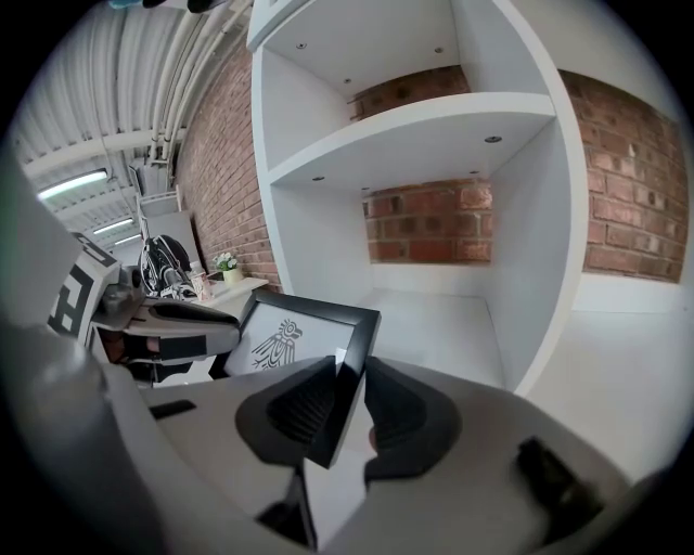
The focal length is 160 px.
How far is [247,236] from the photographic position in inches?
32.48

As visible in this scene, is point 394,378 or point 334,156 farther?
point 334,156

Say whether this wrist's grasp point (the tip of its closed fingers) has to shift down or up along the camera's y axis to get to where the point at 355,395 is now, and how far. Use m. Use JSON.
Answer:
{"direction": "down", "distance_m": 0.033}

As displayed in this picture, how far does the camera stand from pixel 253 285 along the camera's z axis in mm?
746

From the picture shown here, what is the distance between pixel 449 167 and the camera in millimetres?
173

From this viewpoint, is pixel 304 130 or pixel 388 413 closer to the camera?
pixel 388 413

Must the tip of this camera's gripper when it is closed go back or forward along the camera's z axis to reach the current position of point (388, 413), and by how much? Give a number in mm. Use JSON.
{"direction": "back", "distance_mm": 30}

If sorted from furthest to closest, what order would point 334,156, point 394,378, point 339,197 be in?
point 339,197
point 334,156
point 394,378

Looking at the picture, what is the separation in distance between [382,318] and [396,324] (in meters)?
0.031

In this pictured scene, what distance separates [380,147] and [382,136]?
21 mm

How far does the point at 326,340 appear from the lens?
4.82 inches

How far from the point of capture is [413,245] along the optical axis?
1.342ft

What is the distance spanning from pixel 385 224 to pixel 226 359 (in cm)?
43.4

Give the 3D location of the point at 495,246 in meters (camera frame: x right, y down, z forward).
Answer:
(0.245, -0.048, 0.224)

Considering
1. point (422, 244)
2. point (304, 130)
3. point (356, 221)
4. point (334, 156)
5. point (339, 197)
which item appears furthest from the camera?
point (422, 244)

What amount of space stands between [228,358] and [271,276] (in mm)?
740

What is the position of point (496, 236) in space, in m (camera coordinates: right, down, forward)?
(0.240, -0.063, 0.215)

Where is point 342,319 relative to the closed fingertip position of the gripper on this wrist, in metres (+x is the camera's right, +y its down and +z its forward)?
(0.000, -0.018, 0.020)

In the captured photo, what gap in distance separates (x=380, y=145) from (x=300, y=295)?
7.65 inches

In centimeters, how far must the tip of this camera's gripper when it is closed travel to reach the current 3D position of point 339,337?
1.5

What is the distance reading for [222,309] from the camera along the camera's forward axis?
0.613m

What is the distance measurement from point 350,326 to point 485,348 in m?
0.193

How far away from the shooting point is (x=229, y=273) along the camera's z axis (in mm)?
820

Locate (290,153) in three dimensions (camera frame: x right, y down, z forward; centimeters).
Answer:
(-8.1, -16.3, 18.3)

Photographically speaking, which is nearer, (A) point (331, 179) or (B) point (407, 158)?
(B) point (407, 158)

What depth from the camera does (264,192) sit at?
0.579 feet

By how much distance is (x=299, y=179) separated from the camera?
0.173 meters
